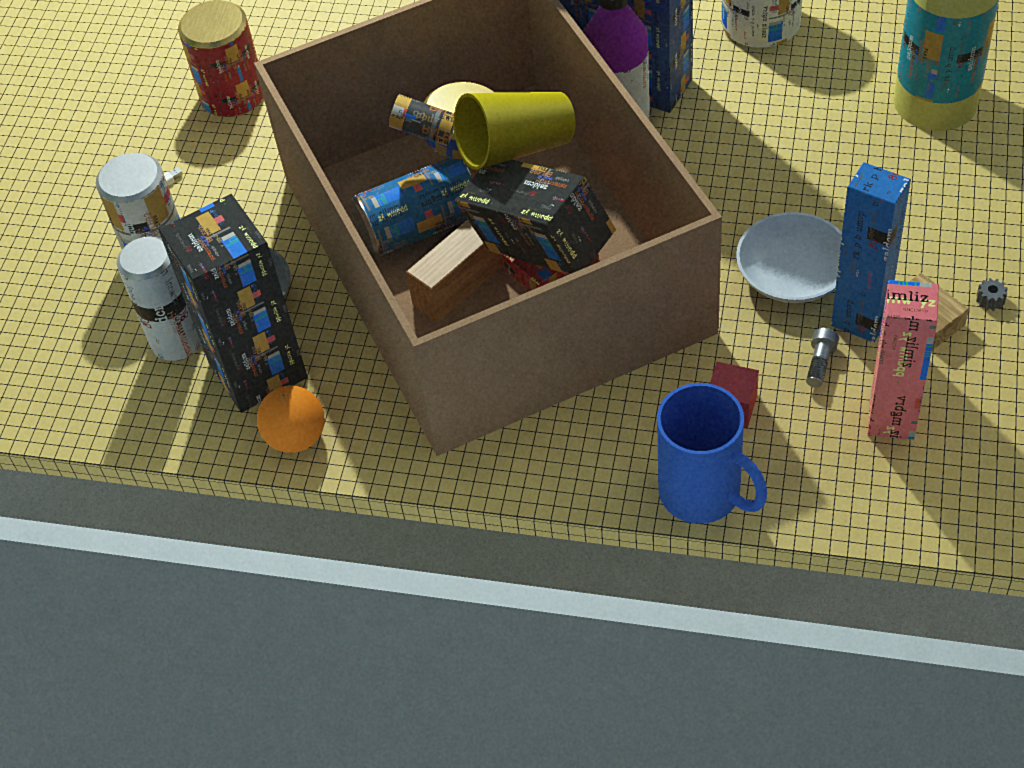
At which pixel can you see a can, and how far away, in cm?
(158, 299), 159.5 cm

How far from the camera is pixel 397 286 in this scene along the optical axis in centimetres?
170.5

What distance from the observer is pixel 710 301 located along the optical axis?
1595mm

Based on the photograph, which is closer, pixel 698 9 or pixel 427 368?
pixel 427 368

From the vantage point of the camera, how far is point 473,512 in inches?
60.88

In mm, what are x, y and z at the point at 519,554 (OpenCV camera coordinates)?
(11, 245, 2434)

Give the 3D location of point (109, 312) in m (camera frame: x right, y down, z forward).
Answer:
(-0.408, -0.073, 1.720)

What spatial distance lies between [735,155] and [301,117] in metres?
0.45

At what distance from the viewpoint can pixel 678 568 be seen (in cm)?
239.9

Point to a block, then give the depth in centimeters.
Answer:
[451,272], 164.2 centimeters

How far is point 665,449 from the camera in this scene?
1452 mm

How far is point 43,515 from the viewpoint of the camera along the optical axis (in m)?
2.54

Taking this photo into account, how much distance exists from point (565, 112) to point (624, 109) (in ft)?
0.18

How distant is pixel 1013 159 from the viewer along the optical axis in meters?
1.74

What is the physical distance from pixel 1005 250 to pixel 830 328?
0.657ft

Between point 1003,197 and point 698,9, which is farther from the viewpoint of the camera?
point 698,9

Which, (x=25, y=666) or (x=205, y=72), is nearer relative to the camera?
(x=25, y=666)

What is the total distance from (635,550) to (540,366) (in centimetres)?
92.0

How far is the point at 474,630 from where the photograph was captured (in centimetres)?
130.2
